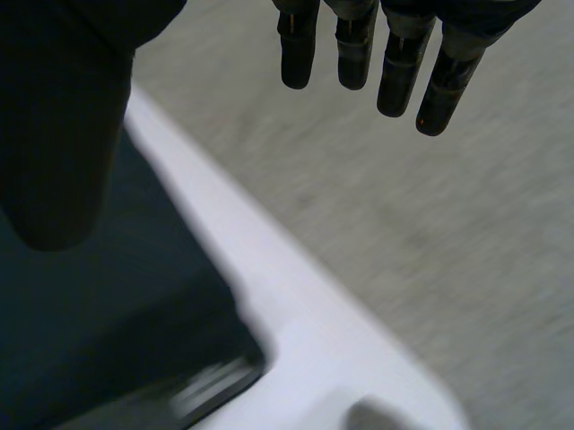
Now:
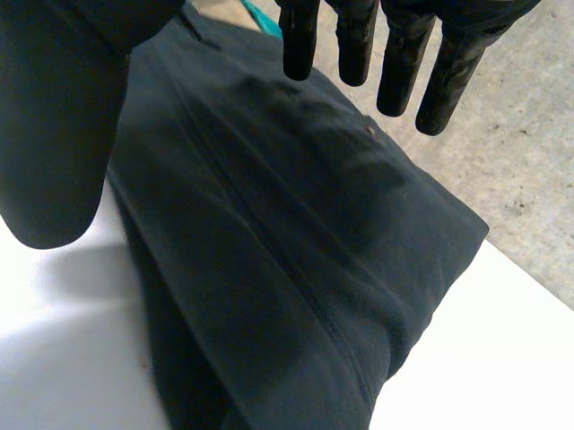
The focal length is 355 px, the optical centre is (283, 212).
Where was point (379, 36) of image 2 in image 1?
[189, 25]
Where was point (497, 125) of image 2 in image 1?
[287, 126]
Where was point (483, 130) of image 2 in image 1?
[277, 129]
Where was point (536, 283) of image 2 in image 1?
[313, 268]
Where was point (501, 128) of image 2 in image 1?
[291, 128]
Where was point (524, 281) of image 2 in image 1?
[293, 270]
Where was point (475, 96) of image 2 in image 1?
[270, 96]
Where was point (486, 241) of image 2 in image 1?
[278, 232]
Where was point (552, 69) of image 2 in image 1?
[327, 79]
